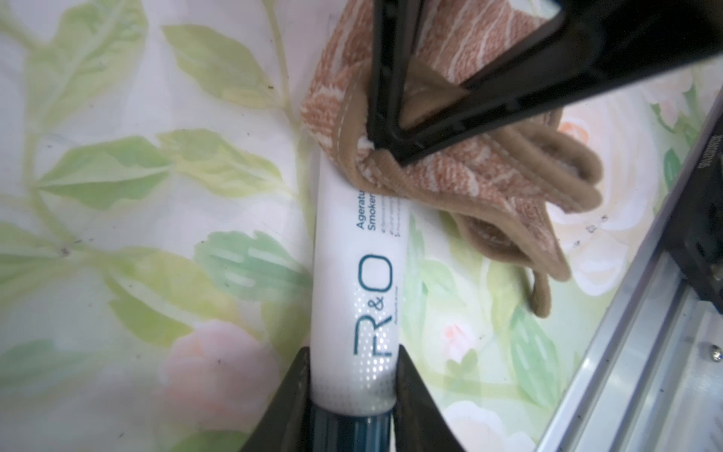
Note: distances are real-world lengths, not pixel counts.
how far between the spot at (247, 252) and the spot at (126, 113)
Reply in plain English.
=> I get 0.061 meters.
does the spot at (593, 430) sit further than 0.07 meters away from the lens
Yes or no?
=> yes
Is the spot at (247, 252) more remote from the camera than the spot at (509, 369)? Yes or no?
=> no
Given 0.04 meters, is the spot at (123, 411) nearer the camera than that? Yes or no?
=> no
Camera distance of the spot at (182, 124)? Reply in plain English.
=> It's about 0.091 meters away.
What is the depth value of the spot at (354, 395)? Reply in plain English.
=> It's about 0.075 meters away.
